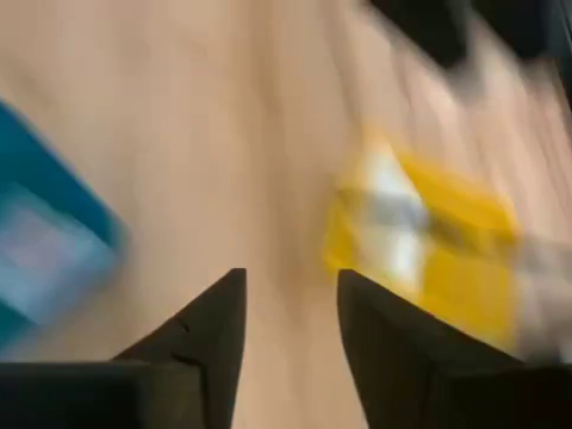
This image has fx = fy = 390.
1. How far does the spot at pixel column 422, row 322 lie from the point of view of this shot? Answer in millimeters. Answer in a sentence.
I'd estimate 74 millimeters.
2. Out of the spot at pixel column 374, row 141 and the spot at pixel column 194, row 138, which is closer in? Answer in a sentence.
I'd say the spot at pixel column 194, row 138.
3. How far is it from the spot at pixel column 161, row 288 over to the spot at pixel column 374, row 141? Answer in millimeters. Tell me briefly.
Just about 233 millimeters.
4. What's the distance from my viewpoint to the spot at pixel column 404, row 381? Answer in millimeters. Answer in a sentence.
It's roughly 68 millimeters from the lens.
